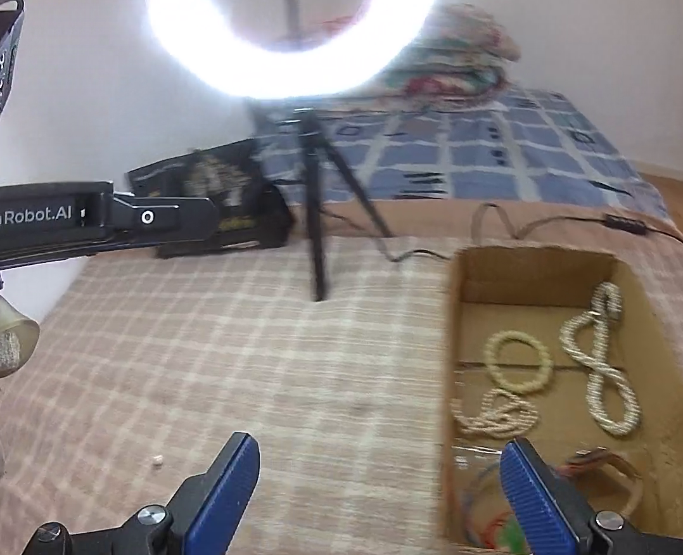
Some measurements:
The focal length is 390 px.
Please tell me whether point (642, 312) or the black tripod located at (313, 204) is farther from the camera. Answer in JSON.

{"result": "black tripod located at (313, 204)"}

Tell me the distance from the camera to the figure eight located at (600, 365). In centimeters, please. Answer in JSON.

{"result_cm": 25.7}

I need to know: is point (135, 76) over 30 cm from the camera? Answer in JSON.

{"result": true}

